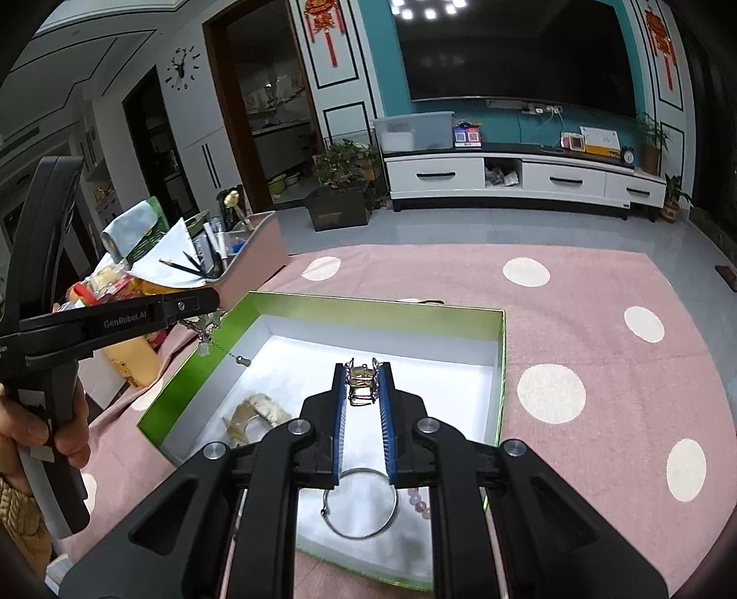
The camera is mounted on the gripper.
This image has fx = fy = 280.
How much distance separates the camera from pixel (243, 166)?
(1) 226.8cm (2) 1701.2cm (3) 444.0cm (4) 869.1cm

1

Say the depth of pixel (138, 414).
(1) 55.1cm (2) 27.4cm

2

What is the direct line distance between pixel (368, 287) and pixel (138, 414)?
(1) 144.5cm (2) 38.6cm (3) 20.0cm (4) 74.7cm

2

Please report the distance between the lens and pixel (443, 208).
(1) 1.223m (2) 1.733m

2

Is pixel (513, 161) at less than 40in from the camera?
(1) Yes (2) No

2

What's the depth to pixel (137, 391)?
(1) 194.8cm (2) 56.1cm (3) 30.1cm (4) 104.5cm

3

